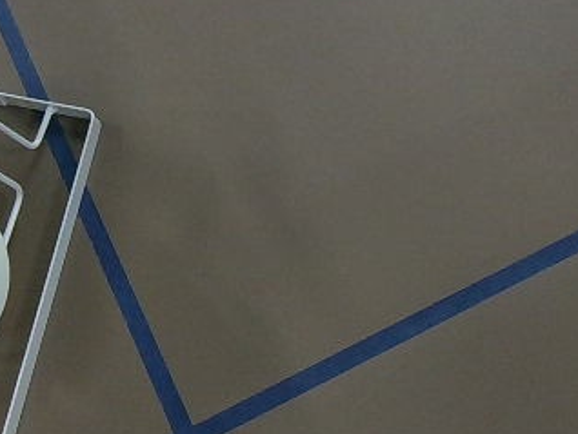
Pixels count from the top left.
the surface at column 13, row 378 camera range (m)	0.418
depth at the surface at column 137, row 102 (m)	0.453
the surface at column 15, row 146 camera range (m)	0.449
sensor-to-surface at column 226, row 115 distance (m)	0.448
the surface at column 31, row 427 camera depth (m)	0.413
measured depth of the surface at column 39, row 133 (m)	0.448
